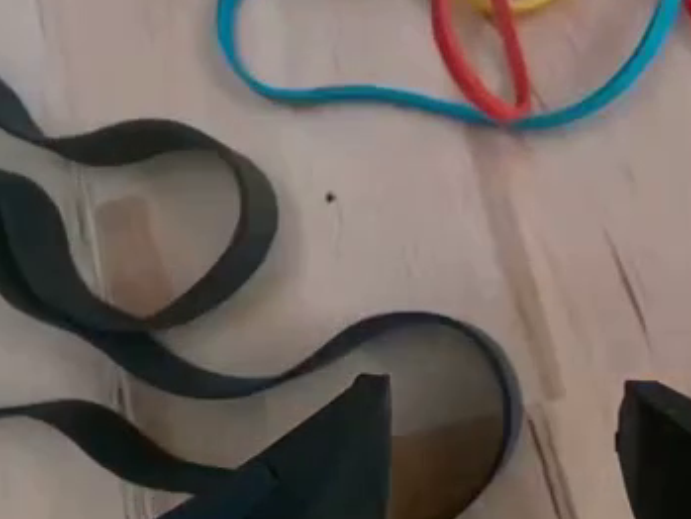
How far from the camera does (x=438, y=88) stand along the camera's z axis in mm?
130

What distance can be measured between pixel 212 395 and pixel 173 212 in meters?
0.040

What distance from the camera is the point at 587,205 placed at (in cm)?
11.9

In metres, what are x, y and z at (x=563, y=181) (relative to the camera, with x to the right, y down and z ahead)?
(0.042, -0.015, 0.120)

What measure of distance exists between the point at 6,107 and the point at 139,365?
6.7 centimetres

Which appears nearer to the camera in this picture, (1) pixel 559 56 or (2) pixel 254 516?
(2) pixel 254 516

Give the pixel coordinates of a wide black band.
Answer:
(46,306)

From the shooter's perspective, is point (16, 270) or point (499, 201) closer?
point (499, 201)

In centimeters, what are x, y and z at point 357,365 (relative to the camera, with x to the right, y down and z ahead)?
(0.3, 2.1, 12.7)

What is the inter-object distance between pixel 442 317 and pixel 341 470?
5.5cm

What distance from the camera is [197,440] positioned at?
13.5 cm

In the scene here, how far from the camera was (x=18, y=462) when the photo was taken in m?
0.146

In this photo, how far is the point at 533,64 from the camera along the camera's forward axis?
0.411 ft

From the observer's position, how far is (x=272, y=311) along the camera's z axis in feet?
0.440

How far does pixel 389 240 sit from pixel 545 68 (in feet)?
0.152

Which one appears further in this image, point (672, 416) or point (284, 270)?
point (284, 270)

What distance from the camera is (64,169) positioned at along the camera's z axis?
153 millimetres

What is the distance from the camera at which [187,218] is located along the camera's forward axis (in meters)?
0.142
